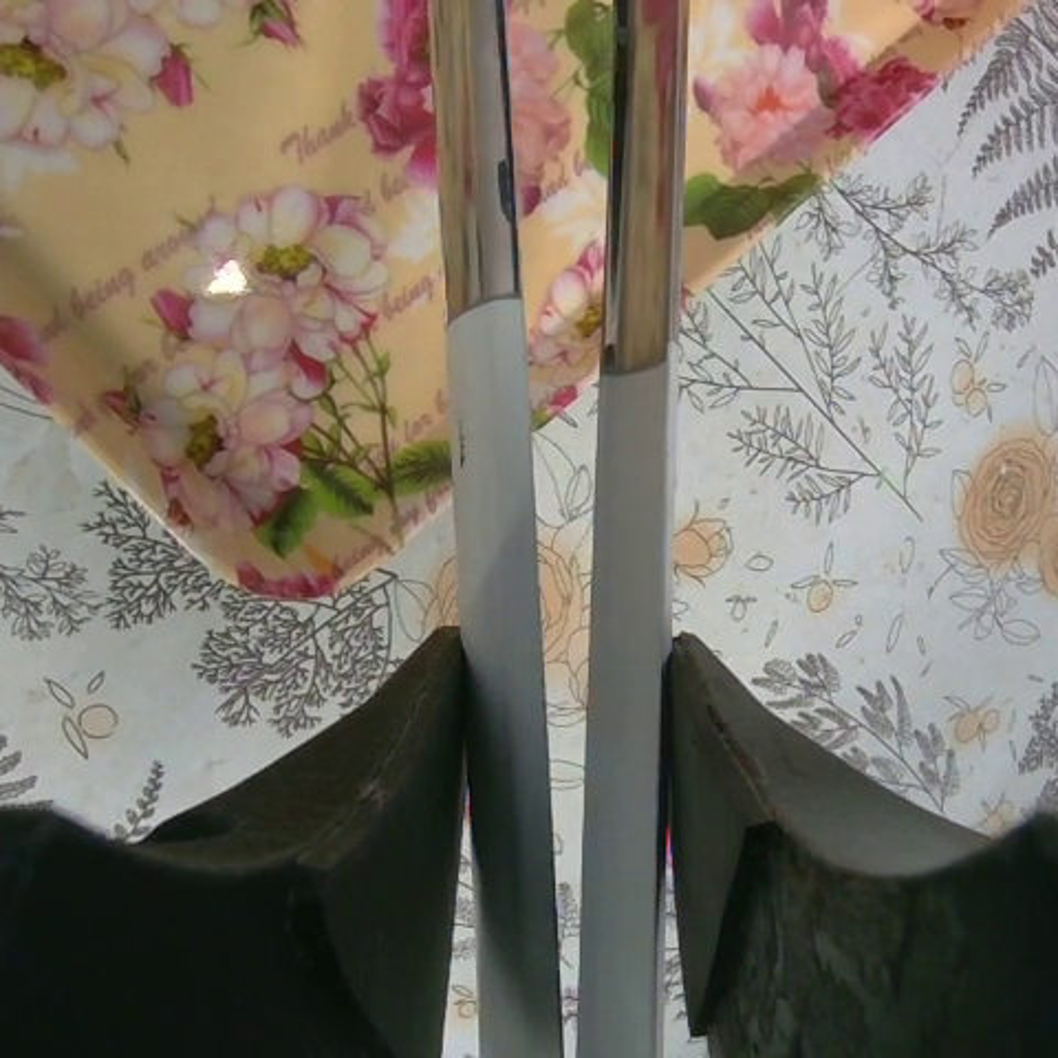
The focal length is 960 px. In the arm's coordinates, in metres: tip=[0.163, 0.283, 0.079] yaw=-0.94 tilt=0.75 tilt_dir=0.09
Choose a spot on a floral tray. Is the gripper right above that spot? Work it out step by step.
Floral tray: at (133, 166)
Where the gripper would land: (568, 656)
Error right in the picture ≈ -0.052 m
Error up in the picture ≈ 0.079 m
Picture right, in the arm's axes = (cos(yaw), sin(yaw)) = (cos(-0.94), sin(-0.94)) = (0.590, -0.808)
Picture up, in the arm's axes = (-sin(yaw), cos(yaw)) = (0.808, 0.590)
Move = error right · picture right + error up · picture up = -0.052 · (0.590, -0.808) + 0.079 · (0.808, 0.590) = (0.033, 0.089) m
New position = tip + move = (0.163, 0.283) + (0.033, 0.089) = (0.196, 0.372) m
Length of the move = √(0.033² + 0.089²) = 0.095 m
Lined up (within 0.02 m)? 0.095 ≥ 0.02, so no
